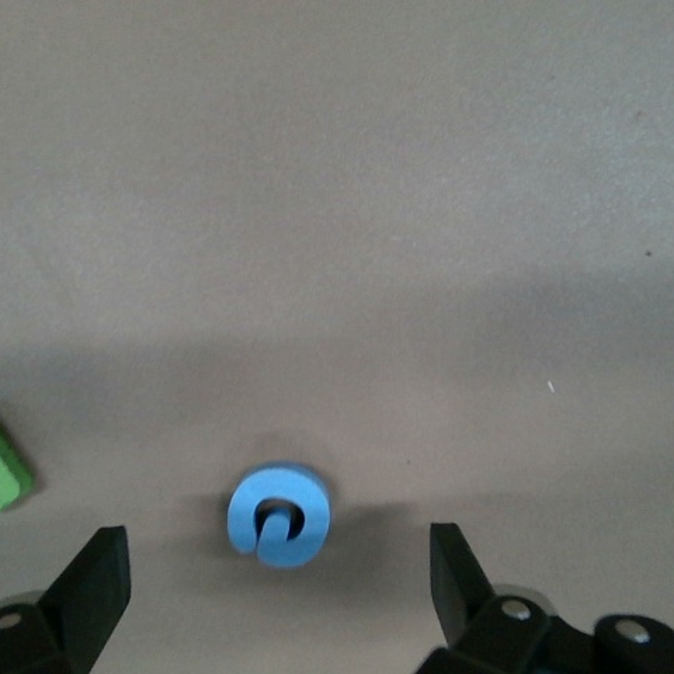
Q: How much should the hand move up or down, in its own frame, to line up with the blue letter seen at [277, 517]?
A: The blue letter seen at [277, 517] is 0.5 cm up.
